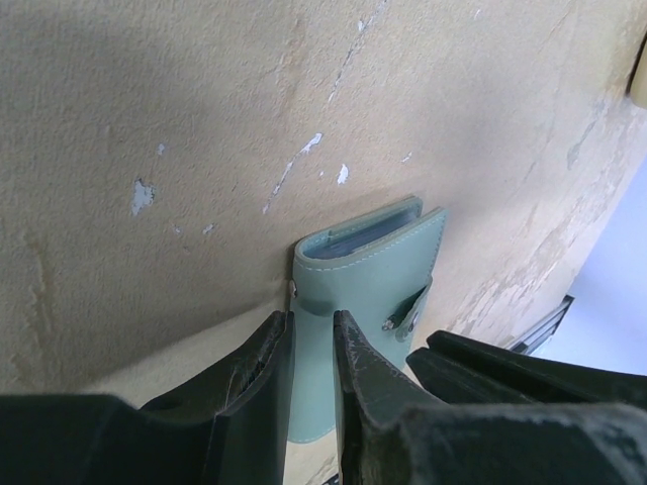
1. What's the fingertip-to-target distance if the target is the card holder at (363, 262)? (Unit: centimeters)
around 2.7 centimeters
